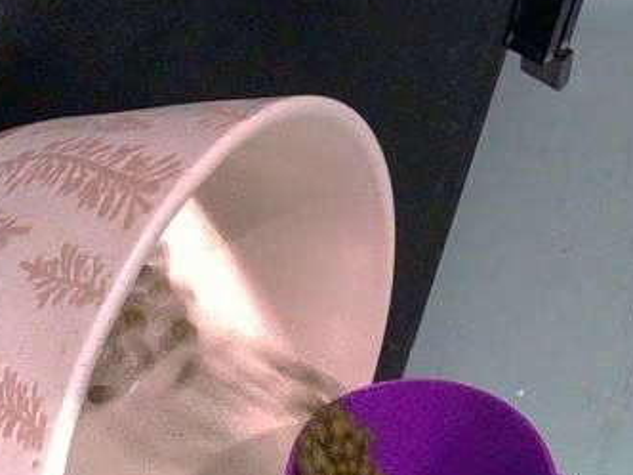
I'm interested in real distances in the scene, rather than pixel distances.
Q: Please compute the straight-line distance between point <60, 184> and point <519, 117>. Reply in plain English.
A: ~77.1 cm
Q: Please tell me the depth of point <380, 247> as seen from the camera. Reply in plain English.
A: 21.8 cm from the camera.
Q: distance from camera to point <60, 184>? Reply in plain English.
A: Point <60, 184> sits about 13.9 cm away.
Q: How far away does point <519, 117> sit from the point where this was shot? Reply in plain English.
A: 84.6 cm.
Q: So is point <576, 176> further from the camera than 110 cm, would you say?
A: nope
